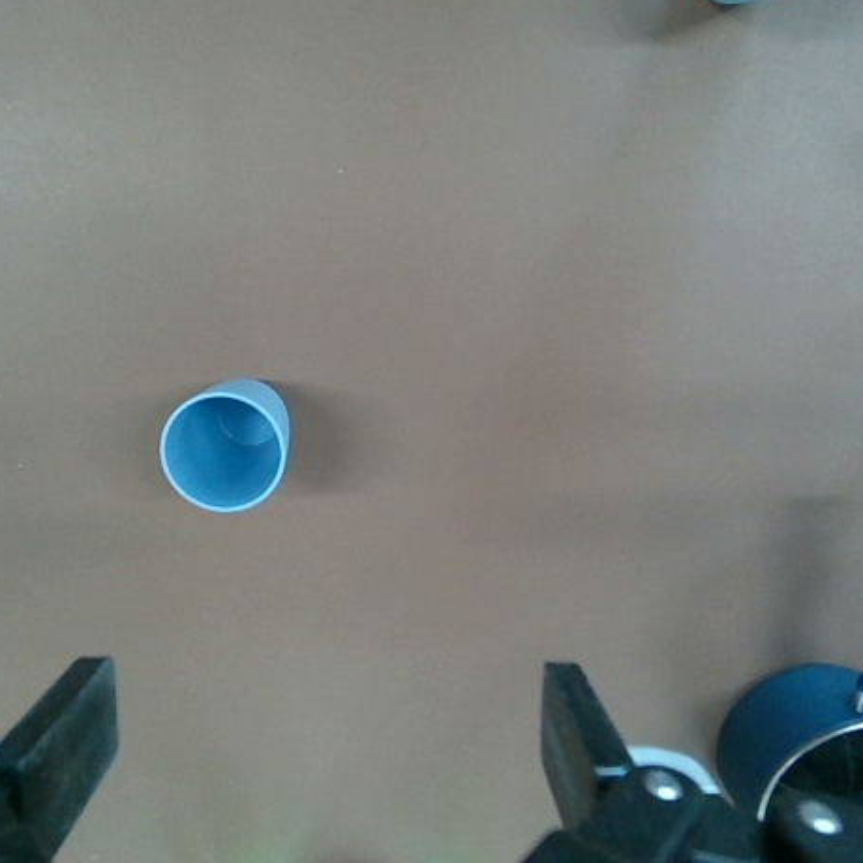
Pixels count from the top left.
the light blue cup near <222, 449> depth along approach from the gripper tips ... 15 inches
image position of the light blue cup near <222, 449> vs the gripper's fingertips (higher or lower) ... higher
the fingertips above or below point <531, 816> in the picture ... above
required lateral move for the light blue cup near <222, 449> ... left
